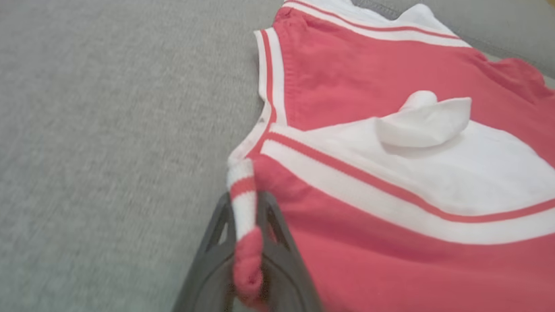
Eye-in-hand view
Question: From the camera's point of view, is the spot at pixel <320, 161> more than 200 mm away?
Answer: no

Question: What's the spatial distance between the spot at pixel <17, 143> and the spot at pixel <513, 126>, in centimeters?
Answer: Close to 26.6 cm.

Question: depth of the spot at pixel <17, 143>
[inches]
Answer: The spot at pixel <17, 143> sits about 4.8 in away.

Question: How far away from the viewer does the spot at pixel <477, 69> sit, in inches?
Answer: 9.9 in, roughly.

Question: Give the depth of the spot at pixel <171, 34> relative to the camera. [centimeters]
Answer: Approximately 19.8 cm.

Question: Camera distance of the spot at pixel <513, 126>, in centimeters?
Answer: Maybe 21.5 cm.

